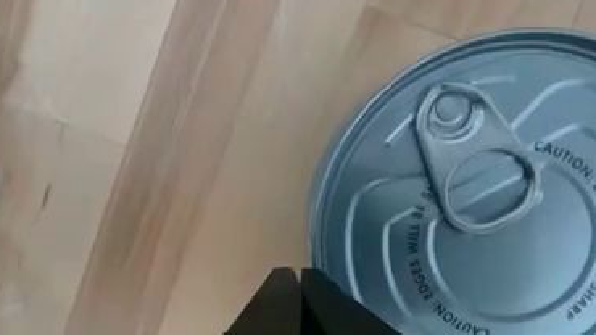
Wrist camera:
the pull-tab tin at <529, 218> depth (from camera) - 14 cm
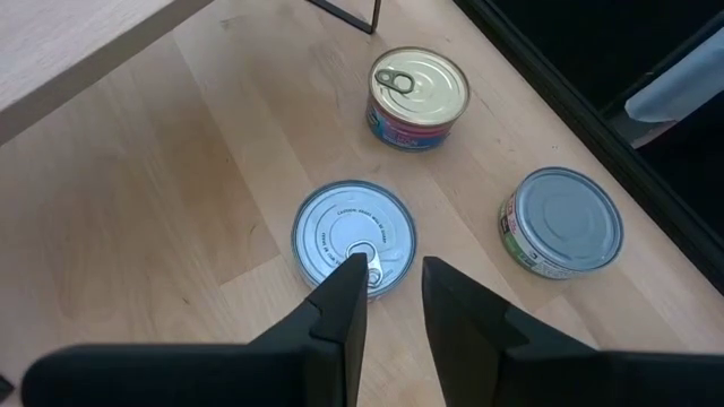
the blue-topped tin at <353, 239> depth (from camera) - 25 cm
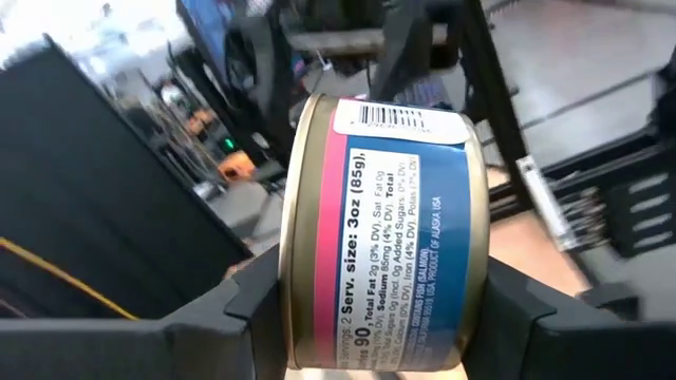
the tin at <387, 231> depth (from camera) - 7 cm
